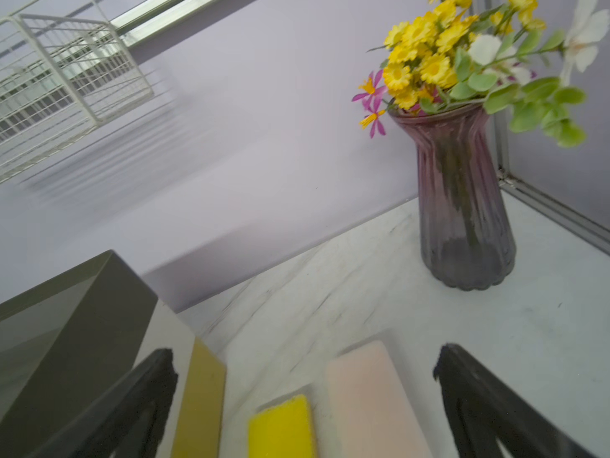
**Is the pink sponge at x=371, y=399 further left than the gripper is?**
no

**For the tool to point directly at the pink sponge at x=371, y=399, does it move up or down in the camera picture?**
down

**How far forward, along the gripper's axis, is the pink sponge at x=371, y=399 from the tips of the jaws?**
10 centimeters

